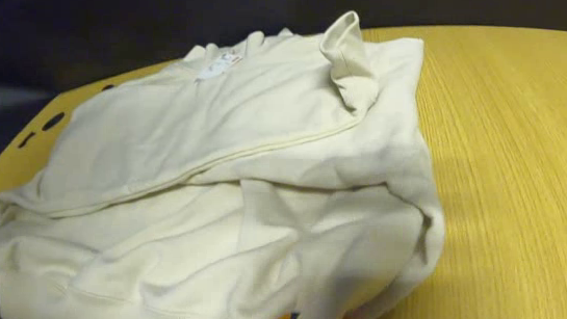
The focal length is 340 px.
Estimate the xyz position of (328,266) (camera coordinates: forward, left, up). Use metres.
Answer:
(0.165, -0.023, -0.064)

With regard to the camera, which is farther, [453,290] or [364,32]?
[364,32]

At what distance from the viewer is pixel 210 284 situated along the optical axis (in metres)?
0.18

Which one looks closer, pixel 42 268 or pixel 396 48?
pixel 42 268

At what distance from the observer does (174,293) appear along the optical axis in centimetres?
17.5

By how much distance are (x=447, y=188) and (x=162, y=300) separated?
20.3 centimetres

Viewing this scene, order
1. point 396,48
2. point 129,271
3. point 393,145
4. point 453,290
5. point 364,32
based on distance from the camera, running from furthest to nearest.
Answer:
point 364,32 > point 396,48 > point 393,145 > point 129,271 > point 453,290

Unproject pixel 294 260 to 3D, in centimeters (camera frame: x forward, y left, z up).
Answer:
(17.9, -0.6, -6.4)

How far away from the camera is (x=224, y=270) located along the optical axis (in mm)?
181

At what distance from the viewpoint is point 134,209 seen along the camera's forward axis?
256mm

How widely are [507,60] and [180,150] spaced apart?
371 mm

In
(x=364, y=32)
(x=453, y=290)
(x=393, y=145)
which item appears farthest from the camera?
(x=364, y=32)

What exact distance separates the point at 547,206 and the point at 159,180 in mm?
295

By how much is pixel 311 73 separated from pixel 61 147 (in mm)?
313

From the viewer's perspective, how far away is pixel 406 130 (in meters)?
0.23

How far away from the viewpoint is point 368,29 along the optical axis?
0.43m

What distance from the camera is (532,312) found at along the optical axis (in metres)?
0.13

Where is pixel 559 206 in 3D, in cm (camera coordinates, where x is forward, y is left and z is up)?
(16.7, -18.6, -3.3)

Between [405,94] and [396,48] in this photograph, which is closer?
[405,94]

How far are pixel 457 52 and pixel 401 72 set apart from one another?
108 millimetres

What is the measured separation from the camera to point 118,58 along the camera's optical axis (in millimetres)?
514

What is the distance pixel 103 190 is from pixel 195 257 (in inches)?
5.58

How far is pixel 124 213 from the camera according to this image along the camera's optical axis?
10.03 inches
